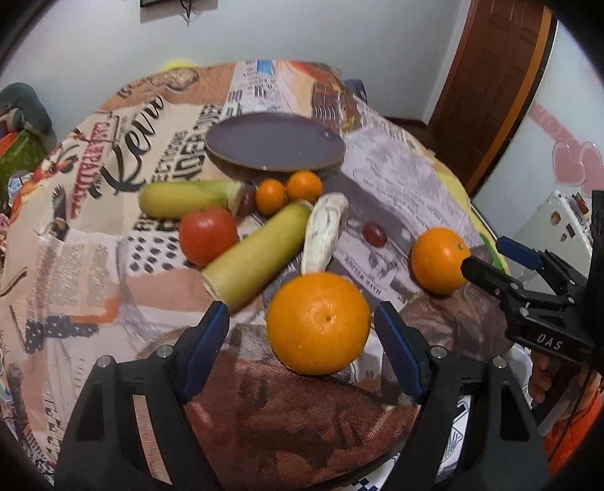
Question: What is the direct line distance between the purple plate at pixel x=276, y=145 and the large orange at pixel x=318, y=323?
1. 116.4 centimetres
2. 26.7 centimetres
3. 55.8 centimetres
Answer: 2

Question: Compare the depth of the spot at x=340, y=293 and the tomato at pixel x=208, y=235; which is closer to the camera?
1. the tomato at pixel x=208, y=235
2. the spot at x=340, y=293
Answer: 2

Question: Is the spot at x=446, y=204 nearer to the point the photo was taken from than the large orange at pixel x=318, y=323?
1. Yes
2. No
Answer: 2

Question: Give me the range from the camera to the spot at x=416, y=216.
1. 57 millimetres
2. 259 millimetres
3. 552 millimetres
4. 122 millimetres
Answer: 2

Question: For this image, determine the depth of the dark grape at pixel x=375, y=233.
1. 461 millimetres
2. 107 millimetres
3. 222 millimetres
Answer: 3

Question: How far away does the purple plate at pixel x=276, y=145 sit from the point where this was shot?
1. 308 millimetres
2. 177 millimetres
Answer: 1

